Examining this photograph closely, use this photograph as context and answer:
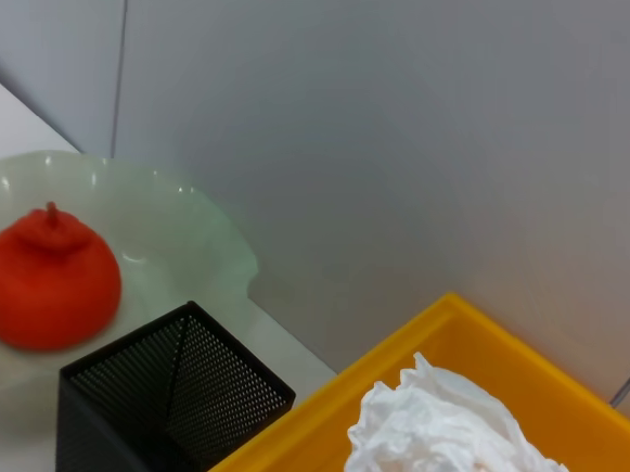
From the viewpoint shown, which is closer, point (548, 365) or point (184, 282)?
point (548, 365)

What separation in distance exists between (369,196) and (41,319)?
0.667 ft

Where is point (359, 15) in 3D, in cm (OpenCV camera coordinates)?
(2.3, -11.3, 33.9)

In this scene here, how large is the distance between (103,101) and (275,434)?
0.36m

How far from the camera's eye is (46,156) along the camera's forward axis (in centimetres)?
46.7

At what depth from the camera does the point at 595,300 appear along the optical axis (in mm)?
306

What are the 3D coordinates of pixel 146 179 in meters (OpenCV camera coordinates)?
(-0.123, -0.041, 0.480)

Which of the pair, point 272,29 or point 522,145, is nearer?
point 522,145

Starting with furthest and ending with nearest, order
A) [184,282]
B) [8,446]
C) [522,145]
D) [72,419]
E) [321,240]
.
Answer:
1. [184,282]
2. [321,240]
3. [8,446]
4. [522,145]
5. [72,419]

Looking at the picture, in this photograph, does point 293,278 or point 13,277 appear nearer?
point 13,277

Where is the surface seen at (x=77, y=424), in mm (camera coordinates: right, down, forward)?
(-97, 77, 271)

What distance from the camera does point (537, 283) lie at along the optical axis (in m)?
0.32

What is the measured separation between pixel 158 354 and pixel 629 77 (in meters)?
0.24

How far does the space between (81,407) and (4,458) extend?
0.12 meters

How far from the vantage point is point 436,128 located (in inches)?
12.97

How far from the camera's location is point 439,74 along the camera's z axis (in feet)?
1.05

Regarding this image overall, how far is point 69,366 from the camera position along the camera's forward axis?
269 millimetres

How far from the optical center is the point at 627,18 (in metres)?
0.26

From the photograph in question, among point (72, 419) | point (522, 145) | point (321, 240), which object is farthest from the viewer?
point (321, 240)

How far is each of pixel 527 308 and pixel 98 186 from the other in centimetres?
31.0

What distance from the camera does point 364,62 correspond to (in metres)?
0.34

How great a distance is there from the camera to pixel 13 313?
38.2cm

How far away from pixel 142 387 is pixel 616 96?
0.809ft
